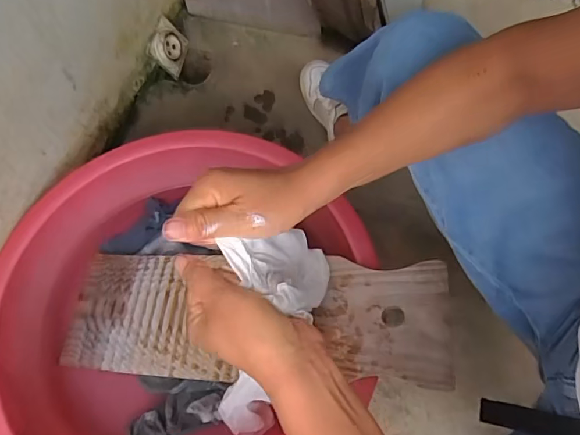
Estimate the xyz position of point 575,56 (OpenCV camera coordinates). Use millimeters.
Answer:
(201, -114, 313)

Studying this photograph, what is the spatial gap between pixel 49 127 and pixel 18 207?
0.435 feet

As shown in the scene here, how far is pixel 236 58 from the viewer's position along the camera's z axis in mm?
1013

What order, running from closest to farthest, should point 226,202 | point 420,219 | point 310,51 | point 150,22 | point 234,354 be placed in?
1. point 234,354
2. point 226,202
3. point 420,219
4. point 150,22
5. point 310,51

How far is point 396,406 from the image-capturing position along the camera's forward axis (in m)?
0.723

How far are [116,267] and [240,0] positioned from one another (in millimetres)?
637

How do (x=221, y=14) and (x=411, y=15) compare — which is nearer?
(x=411, y=15)

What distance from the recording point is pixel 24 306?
2.280 ft

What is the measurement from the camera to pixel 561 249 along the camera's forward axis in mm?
443

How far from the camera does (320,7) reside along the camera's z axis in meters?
0.868

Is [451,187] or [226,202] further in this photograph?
[451,187]

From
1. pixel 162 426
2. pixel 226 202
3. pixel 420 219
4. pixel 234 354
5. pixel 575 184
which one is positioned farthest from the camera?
pixel 420 219

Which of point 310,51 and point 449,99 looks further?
point 310,51

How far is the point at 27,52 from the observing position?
62.9 cm

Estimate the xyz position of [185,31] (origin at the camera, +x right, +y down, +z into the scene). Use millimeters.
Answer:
(-238, -427, 1039)

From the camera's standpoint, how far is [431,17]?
16.86 inches

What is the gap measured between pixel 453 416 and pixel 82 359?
0.568 metres

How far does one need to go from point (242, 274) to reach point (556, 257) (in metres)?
0.317

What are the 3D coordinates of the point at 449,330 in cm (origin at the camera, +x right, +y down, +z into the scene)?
(19.6, 13.8, 56.8)

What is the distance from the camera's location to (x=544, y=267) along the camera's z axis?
462 mm

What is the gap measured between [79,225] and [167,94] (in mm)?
364

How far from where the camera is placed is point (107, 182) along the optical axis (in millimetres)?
745

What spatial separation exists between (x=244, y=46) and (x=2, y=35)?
53.9cm
